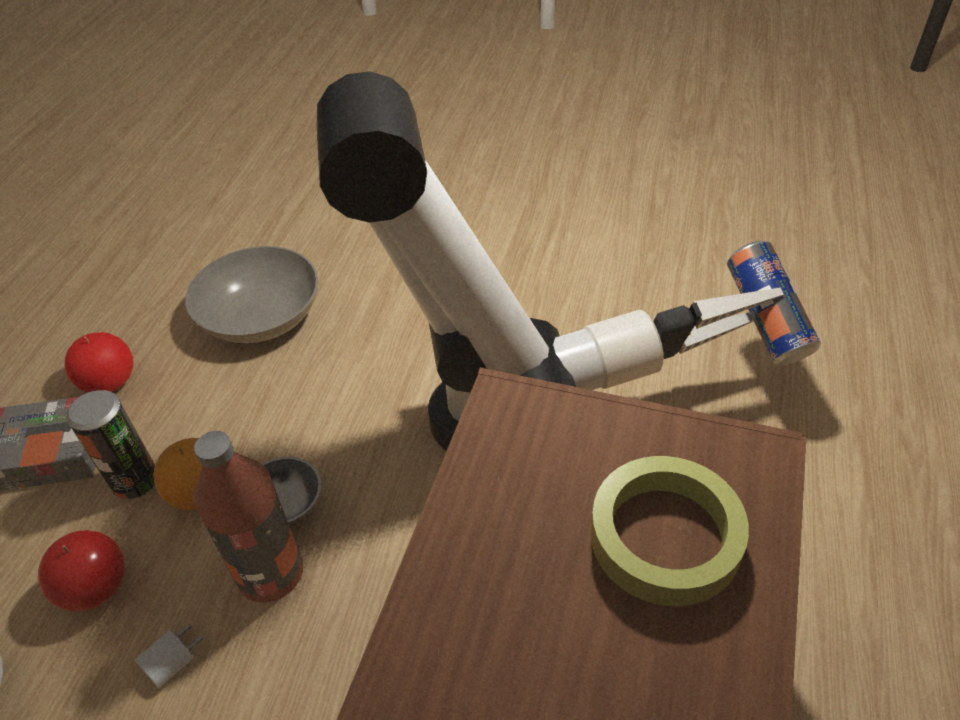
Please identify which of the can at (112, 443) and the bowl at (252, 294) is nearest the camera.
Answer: can
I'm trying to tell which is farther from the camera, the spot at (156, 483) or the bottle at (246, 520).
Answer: spot at (156, 483)
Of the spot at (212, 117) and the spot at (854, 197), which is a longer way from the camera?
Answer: spot at (212, 117)
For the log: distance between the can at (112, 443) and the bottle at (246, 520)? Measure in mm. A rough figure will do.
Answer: 221
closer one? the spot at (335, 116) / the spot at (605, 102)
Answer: spot at (335, 116)
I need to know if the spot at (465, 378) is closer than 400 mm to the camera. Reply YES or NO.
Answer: NO
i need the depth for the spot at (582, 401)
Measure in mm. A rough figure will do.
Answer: 656
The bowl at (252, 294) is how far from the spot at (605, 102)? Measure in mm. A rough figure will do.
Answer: 726
